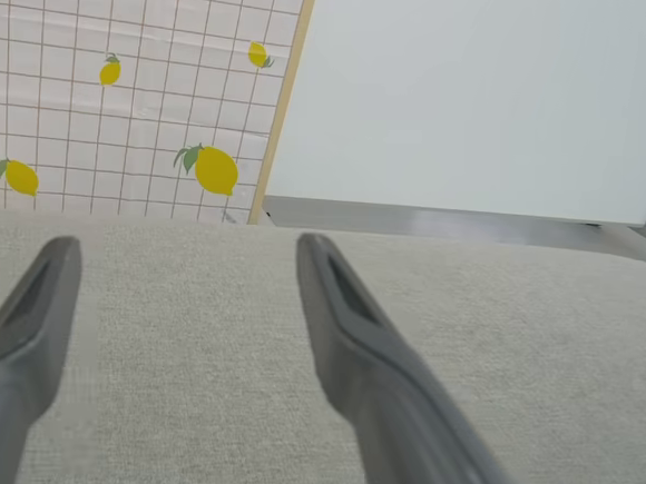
camera range to the surface at <22, 40>:
700 mm
the surface at <463, 60> camera distance:
1169 mm
the surface at <94, 270> observed depth:
325 mm
which farther the surface at <508, 216> or the surface at <176, 405>:
The surface at <508, 216>
